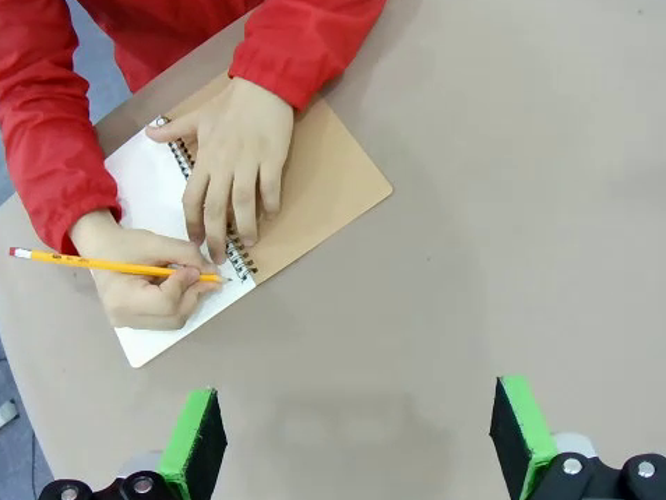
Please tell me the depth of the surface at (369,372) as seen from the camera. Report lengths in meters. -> 0.393 meters.
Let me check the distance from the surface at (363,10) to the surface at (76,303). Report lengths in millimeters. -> 403 millimeters.
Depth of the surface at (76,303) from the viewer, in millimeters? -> 465 millimeters.
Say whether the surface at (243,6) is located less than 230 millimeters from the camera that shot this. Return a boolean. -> False
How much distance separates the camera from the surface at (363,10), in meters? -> 0.430 meters.
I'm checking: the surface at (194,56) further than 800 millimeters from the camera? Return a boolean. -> False
